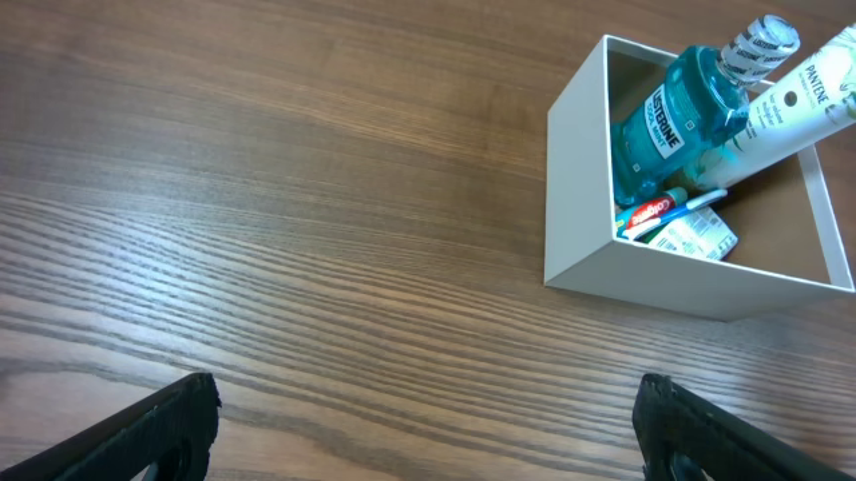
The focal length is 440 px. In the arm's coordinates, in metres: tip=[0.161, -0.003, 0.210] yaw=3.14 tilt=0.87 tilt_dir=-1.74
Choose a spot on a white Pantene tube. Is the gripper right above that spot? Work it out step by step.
White Pantene tube: at (804, 108)
Where the gripper would land: (362, 412)
Gap right in the picture: about 0.295 m
Gap up in the picture: about 0.204 m
Picture right, in the arm's axes = (cos(yaw), sin(yaw)) = (cos(3.14), sin(3.14)) = (-1.000, 0.002)
Picture up, in the arm's axes = (-sin(yaw), cos(yaw)) = (-0.002, -1.000)
Move = gap right * picture right + gap up * picture up = 0.295 * (-1.000, 0.002) + 0.204 * (-0.002, -1.000) = (-0.295, -0.203) m
Goal = tip + move = (0.161, -0.003) + (-0.295, -0.203) = (-0.134, -0.206) m
Distance to move = sqrt((-0.295)^2 + (-0.203)^2) = 0.358 m
Lined up (within 0.02 m)? 0.358 >= 0.02, so no
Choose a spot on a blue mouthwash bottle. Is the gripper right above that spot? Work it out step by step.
Blue mouthwash bottle: at (690, 115)
Where the gripper would land: (362, 412)
Gap right in the picture: about 0.214 m
Gap up in the picture: about 0.198 m
Picture right, in the arm's axes = (cos(yaw), sin(yaw)) = (cos(3.14), sin(3.14)) = (-1.000, 0.002)
Picture up, in the arm's axes = (-sin(yaw), cos(yaw)) = (-0.002, -1.000)
Move = gap right * picture right + gap up * picture up = 0.214 * (-1.000, 0.002) + 0.198 * (-0.002, -1.000) = (-0.214, -0.198) m
Goal = tip + move = (0.161, -0.003) + (-0.214, -0.198) = (-0.053, -0.201) m
Distance to move = sqrt((-0.214)^2 + (-0.198)^2) = 0.292 m
Lined up (within 0.02 m)? 0.292 >= 0.02, so no
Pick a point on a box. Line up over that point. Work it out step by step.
Box: at (625, 278)
Where the gripper would land: (362, 412)
Gap right in the picture: about 0.187 m
Gap up in the picture: about 0.095 m
Picture right, in the arm's axes = (cos(yaw), sin(yaw)) = (cos(3.14), sin(3.14)) = (-1.000, 0.002)
Picture up, in the arm's axes = (-sin(yaw), cos(yaw)) = (-0.002, -1.000)
Move = gap right * picture right + gap up * picture up = 0.187 * (-1.000, 0.002) + 0.095 * (-0.002, -1.000) = (-0.187, -0.095) m
Goal = tip + move = (0.161, -0.003) + (-0.187, -0.095) = (-0.026, -0.098) m
Distance to move = sqrt((-0.187)^2 + (-0.095)^2) = 0.210 m
Lined up to begin with (within 0.02 m)? 0.210 >= 0.02, so no
